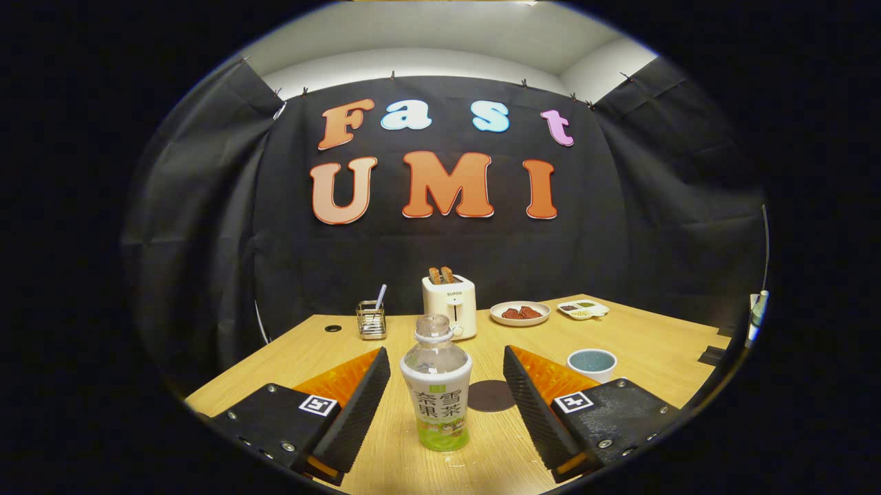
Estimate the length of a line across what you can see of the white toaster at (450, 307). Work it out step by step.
Physical span ≈ 12.7 cm
Opposite edges: (424, 309), (475, 306)
Apparent span = √((475 - 424)² + (309 - 306)²) = 51 px
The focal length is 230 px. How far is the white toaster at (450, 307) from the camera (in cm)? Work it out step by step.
Distance = focal length × physical span / apparent span = 230 × 12.7 / 51 = 57.3 cm
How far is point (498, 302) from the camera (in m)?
0.844
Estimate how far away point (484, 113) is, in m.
0.834
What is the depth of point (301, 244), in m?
0.771
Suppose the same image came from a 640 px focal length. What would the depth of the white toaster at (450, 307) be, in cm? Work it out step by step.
Distance = focal length × physical span / apparent span = 640 × 12.7 / 51 = 159.4 cm
